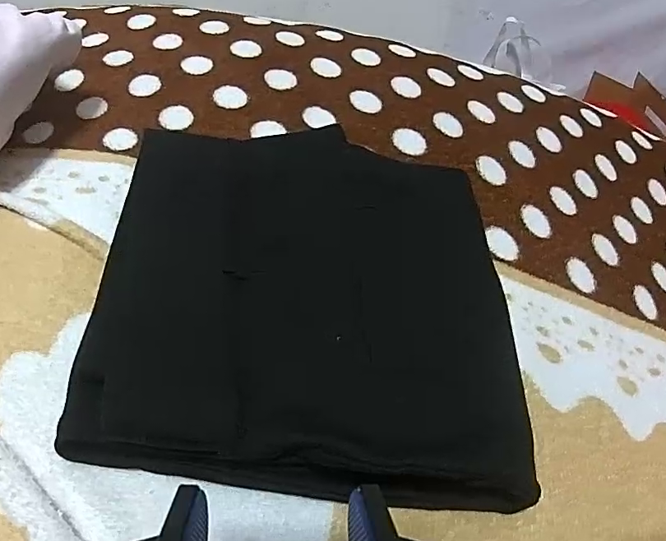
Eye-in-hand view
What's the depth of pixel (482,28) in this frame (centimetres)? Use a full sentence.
In this image, the depth of pixel (482,28) is roughly 97 centimetres.
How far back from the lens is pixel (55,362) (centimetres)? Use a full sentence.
In this image, the depth of pixel (55,362) is roughly 22 centimetres.
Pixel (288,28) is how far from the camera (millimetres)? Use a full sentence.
Looking through the camera, pixel (288,28) is about 424 millimetres away.
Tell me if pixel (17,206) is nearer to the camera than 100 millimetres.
No.
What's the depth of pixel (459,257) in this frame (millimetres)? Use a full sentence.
Pixel (459,257) appears at a camera distance of 284 millimetres.
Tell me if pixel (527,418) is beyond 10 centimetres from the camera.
Yes.
